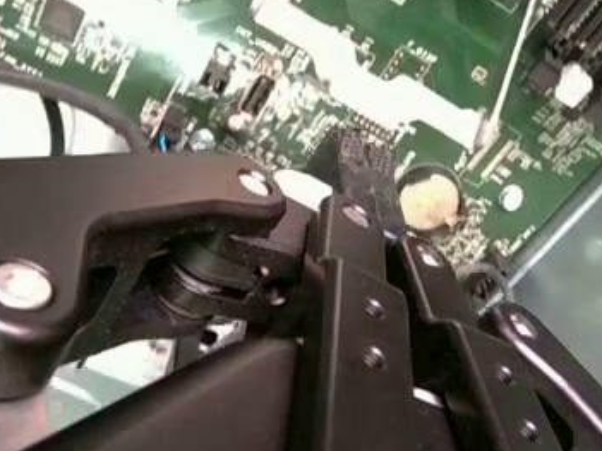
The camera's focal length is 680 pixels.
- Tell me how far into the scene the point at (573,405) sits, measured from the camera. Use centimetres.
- 11.0 cm.
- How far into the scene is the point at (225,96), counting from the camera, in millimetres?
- 206 mm.
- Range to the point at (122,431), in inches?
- 2.6 in.
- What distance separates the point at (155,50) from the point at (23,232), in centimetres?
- 13.2 cm.
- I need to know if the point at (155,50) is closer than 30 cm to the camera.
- Yes.
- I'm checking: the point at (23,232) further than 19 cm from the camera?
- No.
